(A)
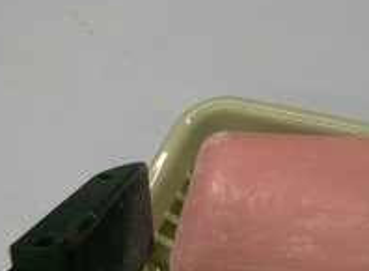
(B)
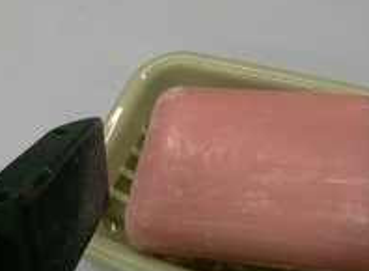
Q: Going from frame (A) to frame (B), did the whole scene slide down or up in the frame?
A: Up
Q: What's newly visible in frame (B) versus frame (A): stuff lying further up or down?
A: Down
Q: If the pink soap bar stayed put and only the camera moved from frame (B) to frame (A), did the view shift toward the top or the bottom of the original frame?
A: The top
